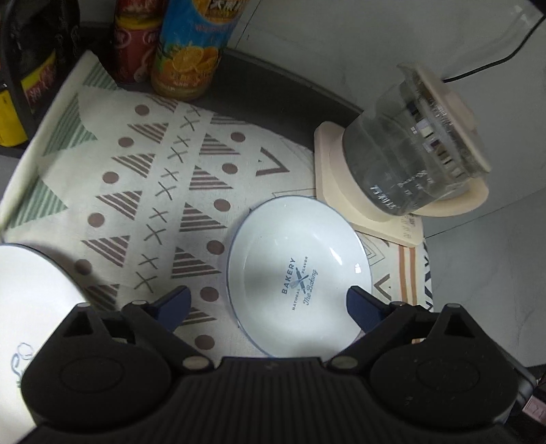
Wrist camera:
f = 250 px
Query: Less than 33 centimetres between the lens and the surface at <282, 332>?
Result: yes
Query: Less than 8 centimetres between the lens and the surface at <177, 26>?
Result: no
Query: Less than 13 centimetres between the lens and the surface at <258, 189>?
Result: no
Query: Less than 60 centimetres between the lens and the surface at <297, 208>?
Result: yes
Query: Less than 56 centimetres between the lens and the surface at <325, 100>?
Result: yes
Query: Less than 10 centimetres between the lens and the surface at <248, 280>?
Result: no
